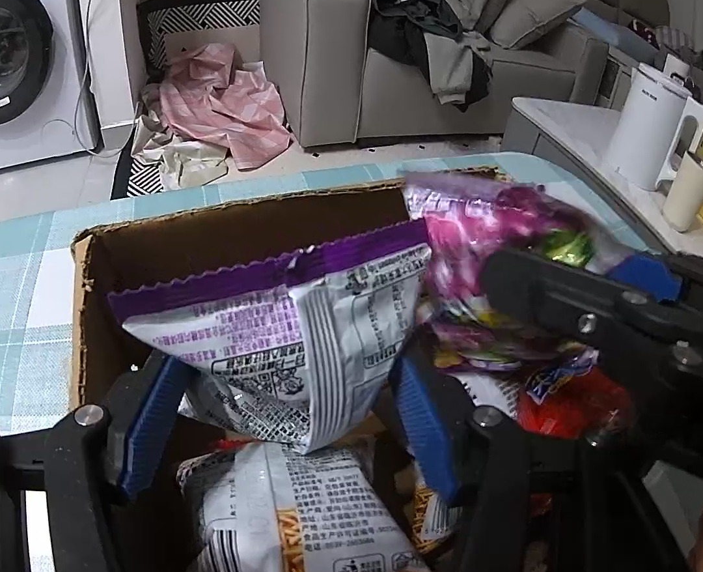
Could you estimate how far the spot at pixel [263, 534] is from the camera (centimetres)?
11.0 cm
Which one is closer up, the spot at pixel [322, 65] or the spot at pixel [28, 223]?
the spot at pixel [28, 223]
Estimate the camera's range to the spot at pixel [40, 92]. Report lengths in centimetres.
109.3 cm
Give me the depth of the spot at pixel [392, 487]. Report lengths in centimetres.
19.3 cm
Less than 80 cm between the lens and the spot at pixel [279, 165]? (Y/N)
N
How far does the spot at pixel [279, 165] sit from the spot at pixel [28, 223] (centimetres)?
121.2 cm
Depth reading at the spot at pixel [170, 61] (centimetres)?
170.1 cm
